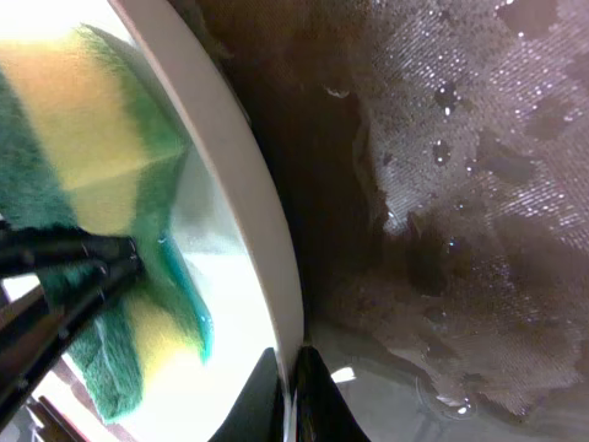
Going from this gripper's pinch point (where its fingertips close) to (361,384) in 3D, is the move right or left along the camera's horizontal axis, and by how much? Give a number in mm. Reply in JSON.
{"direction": "right", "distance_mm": 18}

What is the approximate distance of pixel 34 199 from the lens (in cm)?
8.8

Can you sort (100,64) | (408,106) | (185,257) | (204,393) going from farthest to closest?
(204,393)
(185,257)
(100,64)
(408,106)

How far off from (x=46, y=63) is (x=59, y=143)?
0.057ft

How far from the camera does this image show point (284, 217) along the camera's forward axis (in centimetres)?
8.4

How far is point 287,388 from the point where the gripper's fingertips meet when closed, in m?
0.014

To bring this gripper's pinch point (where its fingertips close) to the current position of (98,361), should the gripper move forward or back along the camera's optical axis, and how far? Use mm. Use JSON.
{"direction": "forward", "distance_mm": 25}

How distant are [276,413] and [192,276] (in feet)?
0.202

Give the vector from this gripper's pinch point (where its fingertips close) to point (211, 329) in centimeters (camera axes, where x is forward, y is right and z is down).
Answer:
(3.0, -2.5, 0.0)

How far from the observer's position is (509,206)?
61mm

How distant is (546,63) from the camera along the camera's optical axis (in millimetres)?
51

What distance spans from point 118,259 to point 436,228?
0.089 m

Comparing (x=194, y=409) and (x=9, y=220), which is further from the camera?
(x=194, y=409)

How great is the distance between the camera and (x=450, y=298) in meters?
0.074

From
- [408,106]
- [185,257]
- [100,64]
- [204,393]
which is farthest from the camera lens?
[204,393]

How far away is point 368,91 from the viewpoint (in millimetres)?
67

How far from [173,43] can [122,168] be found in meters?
0.035

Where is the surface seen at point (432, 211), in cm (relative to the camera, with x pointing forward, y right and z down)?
(6.9, 2.4, -0.2)

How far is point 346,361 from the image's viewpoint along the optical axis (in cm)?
9.8

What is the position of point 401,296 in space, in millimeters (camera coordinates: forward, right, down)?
(80, 21, 15)

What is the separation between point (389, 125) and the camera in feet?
0.220

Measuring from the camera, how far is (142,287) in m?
0.122

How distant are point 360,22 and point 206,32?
1.40 inches

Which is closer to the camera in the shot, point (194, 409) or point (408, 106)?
point (408, 106)

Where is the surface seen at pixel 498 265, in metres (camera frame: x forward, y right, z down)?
(0.066, 0.034, 0.007)

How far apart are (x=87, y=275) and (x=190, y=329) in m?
0.035
